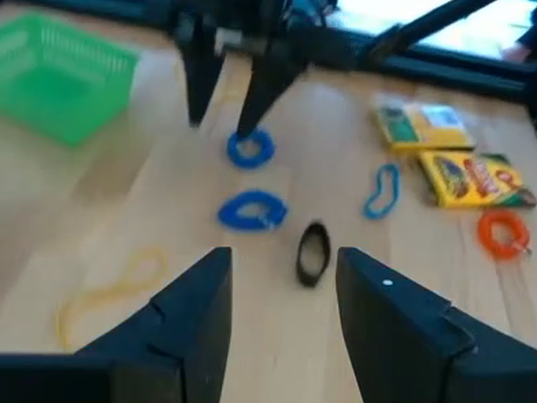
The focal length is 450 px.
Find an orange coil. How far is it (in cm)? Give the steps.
Location: (504, 250)
Edges: (478, 235), (529, 235)
Size in pixels = 529 - 478 = 51 px
Real size ≈ 4.8 cm
Distance = focal length × real size / size in pixels = 450 × 4.8 / 51 = 42.4 cm
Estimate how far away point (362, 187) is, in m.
0.434
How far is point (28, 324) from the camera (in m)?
0.306
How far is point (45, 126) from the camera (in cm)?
41.7
